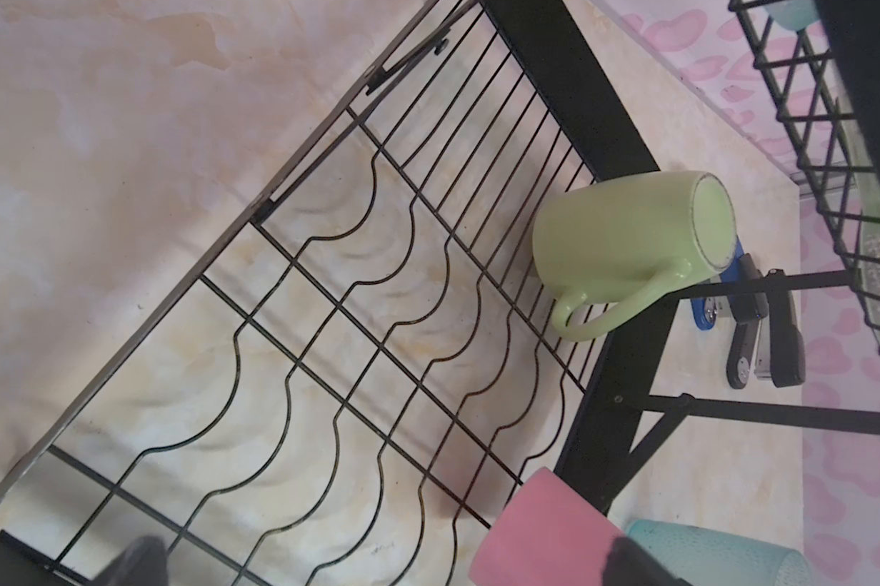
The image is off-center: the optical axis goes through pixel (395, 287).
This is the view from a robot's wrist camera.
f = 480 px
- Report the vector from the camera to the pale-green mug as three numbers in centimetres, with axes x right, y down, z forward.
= (16.0, -3.2, 30.1)
